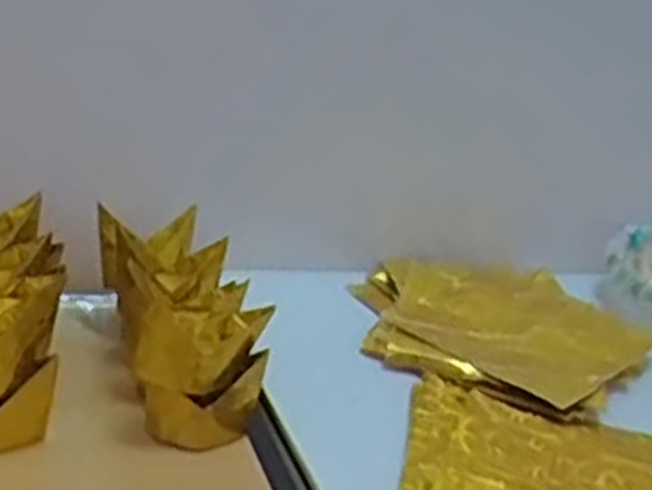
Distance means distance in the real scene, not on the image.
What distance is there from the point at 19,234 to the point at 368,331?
19.2 centimetres

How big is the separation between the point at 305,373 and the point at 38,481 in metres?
0.173

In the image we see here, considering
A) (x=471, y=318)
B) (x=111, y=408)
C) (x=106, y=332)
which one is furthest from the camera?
(x=471, y=318)

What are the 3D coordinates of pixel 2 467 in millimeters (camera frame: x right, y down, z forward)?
(-143, 98, 441)

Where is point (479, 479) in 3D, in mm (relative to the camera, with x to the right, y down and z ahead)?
(65, 101, 450)

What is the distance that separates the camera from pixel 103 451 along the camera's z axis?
45.7cm

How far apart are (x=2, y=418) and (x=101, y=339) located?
0.114 meters

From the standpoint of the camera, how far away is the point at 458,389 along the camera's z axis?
1.727ft

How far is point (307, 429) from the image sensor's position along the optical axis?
55.3cm

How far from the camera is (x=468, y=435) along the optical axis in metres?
0.480

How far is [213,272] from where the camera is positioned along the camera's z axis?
1.673 ft

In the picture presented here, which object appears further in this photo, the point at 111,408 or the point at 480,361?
the point at 480,361

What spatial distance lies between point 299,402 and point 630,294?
231 mm

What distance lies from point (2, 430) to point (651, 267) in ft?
1.458

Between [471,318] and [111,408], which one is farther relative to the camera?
[471,318]

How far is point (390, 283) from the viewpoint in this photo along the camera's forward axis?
2.038ft

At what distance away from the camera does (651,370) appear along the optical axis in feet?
1.972

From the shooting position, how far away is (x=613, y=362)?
0.570 meters

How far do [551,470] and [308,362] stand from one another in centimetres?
15.2

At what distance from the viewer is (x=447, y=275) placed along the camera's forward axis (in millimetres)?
634

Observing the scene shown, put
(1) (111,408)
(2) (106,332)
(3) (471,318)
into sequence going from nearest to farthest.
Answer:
(1) (111,408) < (2) (106,332) < (3) (471,318)

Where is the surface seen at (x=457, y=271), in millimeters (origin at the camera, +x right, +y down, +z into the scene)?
(79, 16, 639)

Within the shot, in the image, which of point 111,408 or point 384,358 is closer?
point 111,408
